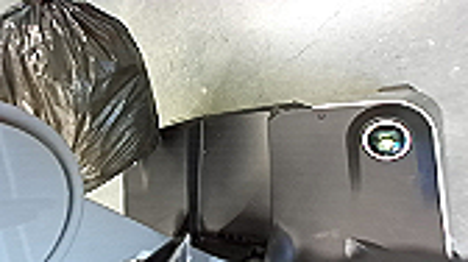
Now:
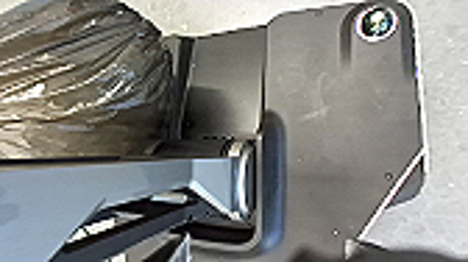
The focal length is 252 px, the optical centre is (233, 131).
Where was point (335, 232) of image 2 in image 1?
out of view
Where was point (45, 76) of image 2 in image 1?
out of view
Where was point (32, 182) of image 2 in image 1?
out of view
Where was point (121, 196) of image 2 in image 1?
out of view
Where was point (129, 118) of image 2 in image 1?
out of view
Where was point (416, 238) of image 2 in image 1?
out of view
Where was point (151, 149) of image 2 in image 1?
out of view
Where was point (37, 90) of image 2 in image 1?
out of view
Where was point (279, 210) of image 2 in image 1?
out of view
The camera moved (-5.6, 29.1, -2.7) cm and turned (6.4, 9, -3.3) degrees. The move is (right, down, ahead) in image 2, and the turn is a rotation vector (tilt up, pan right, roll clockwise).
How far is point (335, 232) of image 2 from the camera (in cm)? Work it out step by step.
In image 1: out of view, so can't triangulate
Depth: about 34.7 cm
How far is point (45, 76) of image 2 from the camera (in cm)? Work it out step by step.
In image 1: out of view, so can't triangulate
Depth: about 28.3 cm
